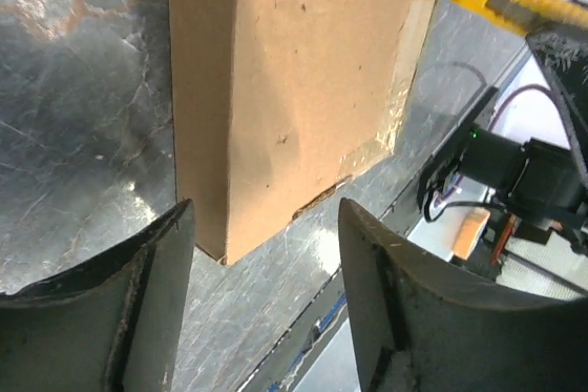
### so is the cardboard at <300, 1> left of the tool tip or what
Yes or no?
no

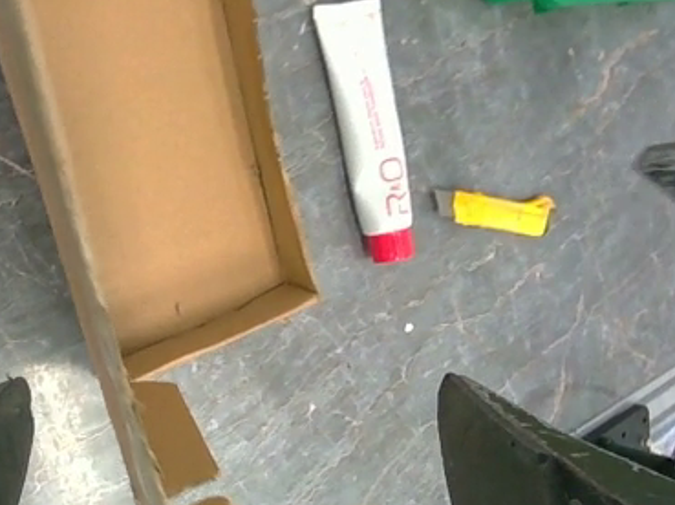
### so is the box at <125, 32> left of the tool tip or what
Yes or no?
yes

